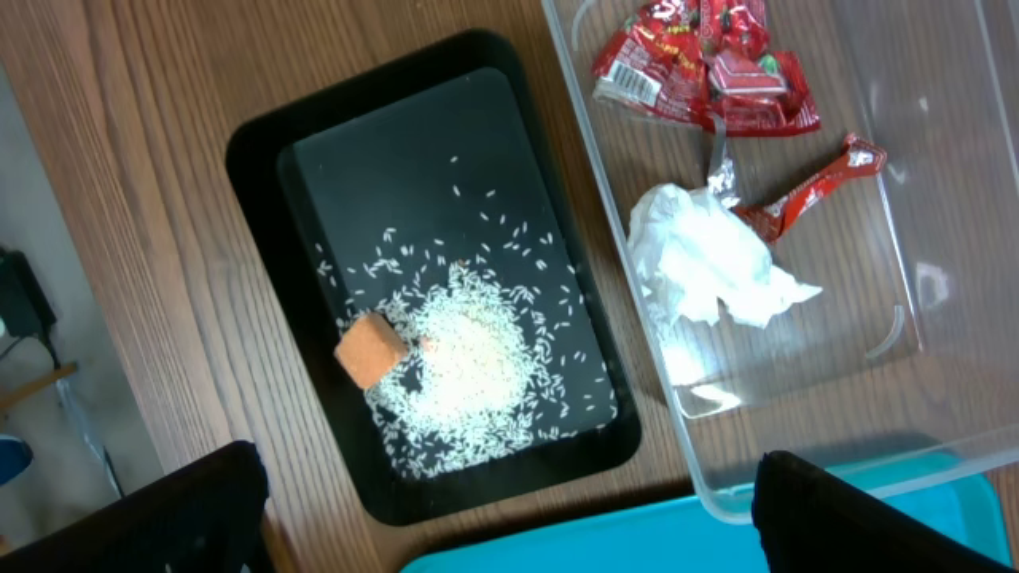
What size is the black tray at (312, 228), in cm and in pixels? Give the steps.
Physical size ≈ 27.6 cm
Edge pixels: (357, 77), (523, 492)
Size in the image = √((523 − 357)² + (492 − 77)²) = 447 px
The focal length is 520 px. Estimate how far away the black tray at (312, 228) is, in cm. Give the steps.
Distance from the camera = focal length × physical size / size in the image = 520 × 27.6 / 447 = 32.1 cm
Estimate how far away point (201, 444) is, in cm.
38.0
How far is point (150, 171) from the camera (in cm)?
35.3
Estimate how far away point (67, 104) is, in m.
0.351
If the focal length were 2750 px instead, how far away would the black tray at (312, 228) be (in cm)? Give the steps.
Distance from the camera = focal length × physical size / size in the image = 2750 × 27.6 / 447 = 169.8 cm
